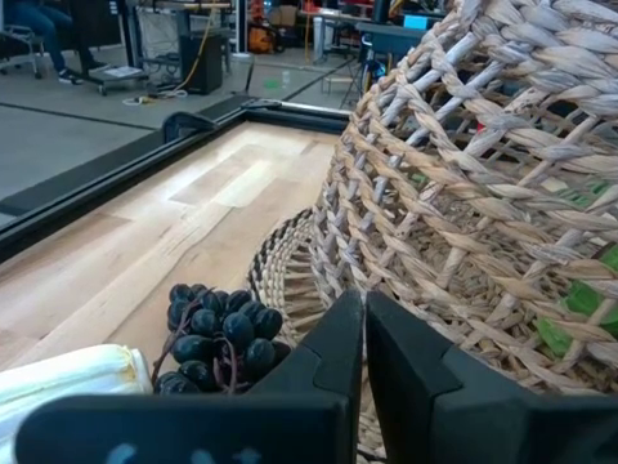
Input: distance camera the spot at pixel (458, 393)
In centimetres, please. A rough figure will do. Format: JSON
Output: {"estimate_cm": 6}
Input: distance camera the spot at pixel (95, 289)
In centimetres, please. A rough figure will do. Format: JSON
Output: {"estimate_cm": 22}
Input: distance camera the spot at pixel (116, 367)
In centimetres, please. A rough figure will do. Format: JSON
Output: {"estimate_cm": 16}
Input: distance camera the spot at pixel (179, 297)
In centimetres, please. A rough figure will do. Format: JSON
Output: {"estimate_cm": 20}
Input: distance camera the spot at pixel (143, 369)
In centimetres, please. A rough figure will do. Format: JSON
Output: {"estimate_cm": 16}
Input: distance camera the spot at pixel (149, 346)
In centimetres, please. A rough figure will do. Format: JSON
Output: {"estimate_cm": 20}
